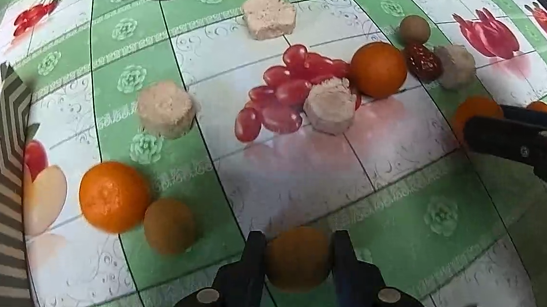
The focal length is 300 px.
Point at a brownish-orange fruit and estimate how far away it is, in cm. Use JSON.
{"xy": [297, 256], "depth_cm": 10.6}
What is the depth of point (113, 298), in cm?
10.9
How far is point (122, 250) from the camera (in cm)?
11.9
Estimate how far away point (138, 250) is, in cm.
12.0
